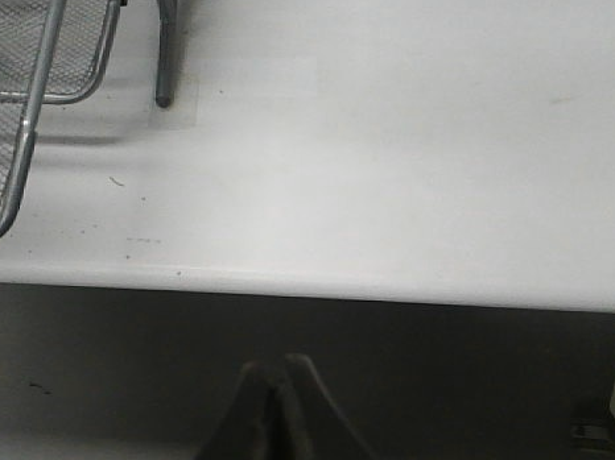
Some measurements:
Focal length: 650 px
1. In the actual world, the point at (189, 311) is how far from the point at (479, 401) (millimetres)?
469 millimetres
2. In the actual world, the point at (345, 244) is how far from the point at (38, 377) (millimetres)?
886 millimetres
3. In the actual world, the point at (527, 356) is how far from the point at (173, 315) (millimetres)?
552 millimetres
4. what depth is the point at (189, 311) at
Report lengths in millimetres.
997 millimetres
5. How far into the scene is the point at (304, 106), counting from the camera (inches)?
16.0 inches
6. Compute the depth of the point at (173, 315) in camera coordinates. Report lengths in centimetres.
100.5 centimetres
